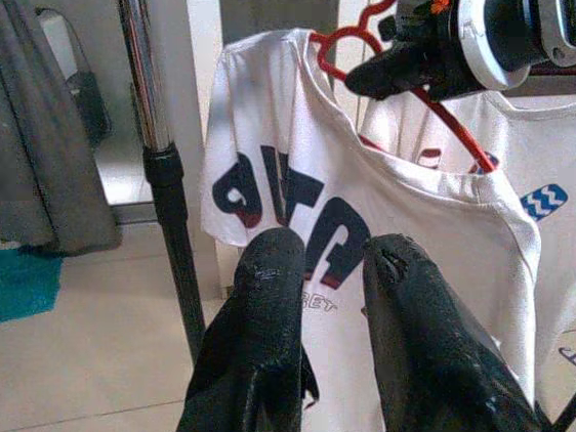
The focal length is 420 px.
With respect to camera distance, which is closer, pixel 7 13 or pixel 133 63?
pixel 133 63

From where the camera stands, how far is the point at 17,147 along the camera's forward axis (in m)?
1.010

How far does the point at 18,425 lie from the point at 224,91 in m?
0.837

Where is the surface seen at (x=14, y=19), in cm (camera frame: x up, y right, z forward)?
(41.5, -57.6, 87.9)

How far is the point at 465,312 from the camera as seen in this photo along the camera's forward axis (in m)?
0.066

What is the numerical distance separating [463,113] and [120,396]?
0.857 meters

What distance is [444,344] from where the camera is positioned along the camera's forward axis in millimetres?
60

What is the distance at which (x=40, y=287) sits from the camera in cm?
108.9

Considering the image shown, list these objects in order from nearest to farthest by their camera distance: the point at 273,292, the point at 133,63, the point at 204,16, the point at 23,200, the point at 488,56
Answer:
the point at 273,292 → the point at 488,56 → the point at 133,63 → the point at 204,16 → the point at 23,200

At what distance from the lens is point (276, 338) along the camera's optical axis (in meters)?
0.063

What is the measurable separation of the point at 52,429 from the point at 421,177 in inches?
35.66

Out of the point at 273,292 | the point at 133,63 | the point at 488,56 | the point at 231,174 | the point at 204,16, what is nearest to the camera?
the point at 273,292

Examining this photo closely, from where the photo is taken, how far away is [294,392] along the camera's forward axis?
6.3 centimetres

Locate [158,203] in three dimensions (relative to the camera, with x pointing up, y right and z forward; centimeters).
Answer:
(1.2, -12.1, 38.8)

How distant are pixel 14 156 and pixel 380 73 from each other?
40.75 inches

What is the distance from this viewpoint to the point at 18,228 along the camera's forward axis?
111.2 centimetres

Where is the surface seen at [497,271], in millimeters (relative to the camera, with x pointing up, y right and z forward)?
(-40, 148, 285)

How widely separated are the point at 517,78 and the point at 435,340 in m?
0.220

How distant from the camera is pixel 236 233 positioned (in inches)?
19.36

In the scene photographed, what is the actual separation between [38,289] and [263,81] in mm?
992

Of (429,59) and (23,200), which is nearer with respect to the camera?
(429,59)

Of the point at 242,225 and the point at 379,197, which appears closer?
the point at 379,197

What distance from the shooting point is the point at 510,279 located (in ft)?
0.902
